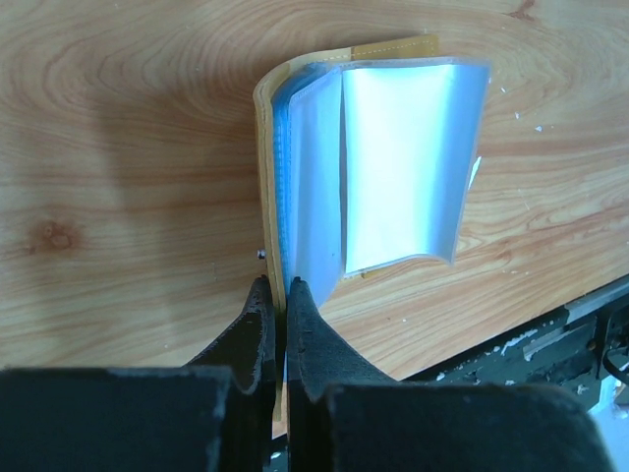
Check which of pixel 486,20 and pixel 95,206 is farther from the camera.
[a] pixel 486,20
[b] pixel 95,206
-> [a] pixel 486,20
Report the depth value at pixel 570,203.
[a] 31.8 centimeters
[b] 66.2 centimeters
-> [a] 31.8 centimeters
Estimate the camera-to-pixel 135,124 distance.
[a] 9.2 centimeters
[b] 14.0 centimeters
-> [b] 14.0 centimeters
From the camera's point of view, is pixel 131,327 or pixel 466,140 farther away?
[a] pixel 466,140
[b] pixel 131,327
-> [a] pixel 466,140
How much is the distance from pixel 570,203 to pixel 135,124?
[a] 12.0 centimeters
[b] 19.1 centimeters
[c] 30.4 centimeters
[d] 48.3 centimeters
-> [c] 30.4 centimeters
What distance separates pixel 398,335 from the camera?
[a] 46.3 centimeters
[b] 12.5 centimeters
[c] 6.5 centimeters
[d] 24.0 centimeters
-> [d] 24.0 centimeters
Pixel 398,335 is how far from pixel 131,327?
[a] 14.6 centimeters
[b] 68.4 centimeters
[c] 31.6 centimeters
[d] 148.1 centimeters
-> [a] 14.6 centimeters
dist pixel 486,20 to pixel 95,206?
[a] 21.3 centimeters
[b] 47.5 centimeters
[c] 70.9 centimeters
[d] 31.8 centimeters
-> [a] 21.3 centimeters
